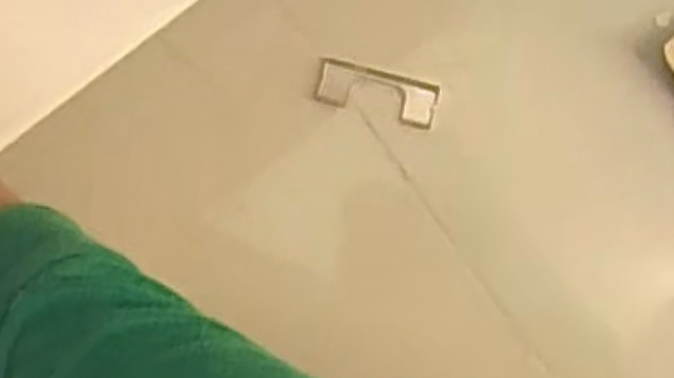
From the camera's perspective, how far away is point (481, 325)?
57.0 cm

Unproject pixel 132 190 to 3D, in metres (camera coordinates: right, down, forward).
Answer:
(-0.112, 0.001, 0.576)

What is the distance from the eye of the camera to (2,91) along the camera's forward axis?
554mm

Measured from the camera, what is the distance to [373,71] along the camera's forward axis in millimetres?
567

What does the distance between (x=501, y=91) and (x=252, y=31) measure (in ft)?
0.45

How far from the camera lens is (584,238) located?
0.56 m

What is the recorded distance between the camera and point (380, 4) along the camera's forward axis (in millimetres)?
561

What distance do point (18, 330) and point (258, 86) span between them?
0.26 m

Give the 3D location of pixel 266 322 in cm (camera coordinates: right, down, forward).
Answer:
(-3.9, 7.4, 58.8)

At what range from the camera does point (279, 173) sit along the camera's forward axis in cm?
58.1

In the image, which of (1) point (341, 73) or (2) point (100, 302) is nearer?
(2) point (100, 302)

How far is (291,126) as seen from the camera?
576 millimetres

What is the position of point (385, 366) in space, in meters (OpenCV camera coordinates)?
(0.027, 0.098, 0.581)

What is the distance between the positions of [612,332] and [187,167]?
0.24 meters

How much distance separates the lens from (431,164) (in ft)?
1.86

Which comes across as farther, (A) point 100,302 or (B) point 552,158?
(B) point 552,158

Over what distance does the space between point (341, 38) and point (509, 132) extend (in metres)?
0.10

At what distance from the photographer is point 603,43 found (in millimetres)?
555

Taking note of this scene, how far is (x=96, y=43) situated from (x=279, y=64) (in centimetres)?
9.8

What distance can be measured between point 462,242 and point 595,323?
0.268 ft
